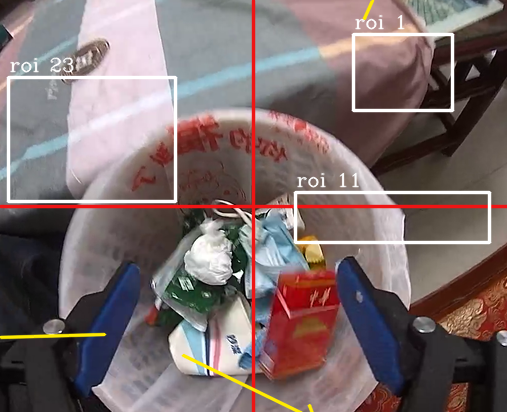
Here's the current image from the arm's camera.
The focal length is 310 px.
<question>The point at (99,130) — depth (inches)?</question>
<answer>11.6</answer>
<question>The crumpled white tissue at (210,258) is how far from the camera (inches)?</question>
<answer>10.3</answer>
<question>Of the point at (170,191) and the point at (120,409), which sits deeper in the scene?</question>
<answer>point at (170,191)</answer>
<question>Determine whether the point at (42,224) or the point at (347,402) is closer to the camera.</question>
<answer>point at (347,402)</answer>
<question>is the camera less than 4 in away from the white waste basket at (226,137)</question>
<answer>No.</answer>
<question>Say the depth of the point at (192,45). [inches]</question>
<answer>12.3</answer>
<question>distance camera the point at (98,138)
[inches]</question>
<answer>11.4</answer>
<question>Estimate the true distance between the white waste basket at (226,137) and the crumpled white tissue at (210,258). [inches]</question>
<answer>4.2</answer>
